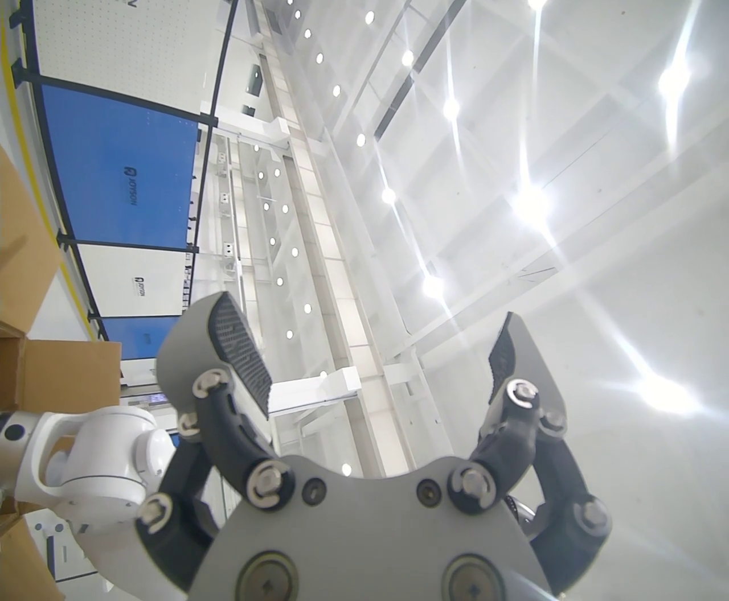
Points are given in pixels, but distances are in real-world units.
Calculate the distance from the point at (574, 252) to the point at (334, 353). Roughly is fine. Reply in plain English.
About 4.2 metres apart.
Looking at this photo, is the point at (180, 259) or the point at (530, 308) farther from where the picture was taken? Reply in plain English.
Probably the point at (530, 308).
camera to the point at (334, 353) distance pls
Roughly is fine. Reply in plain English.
5.4 metres from the camera.
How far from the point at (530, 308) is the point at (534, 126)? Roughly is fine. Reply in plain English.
Around 2.2 metres.
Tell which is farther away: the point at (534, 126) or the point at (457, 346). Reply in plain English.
The point at (457, 346) is more distant.
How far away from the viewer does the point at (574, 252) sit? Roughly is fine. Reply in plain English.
3.0 metres from the camera.
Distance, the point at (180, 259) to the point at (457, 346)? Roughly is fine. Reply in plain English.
Roughly 3.8 metres in a straight line.
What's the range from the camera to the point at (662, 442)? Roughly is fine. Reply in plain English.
Approximately 2.4 metres.
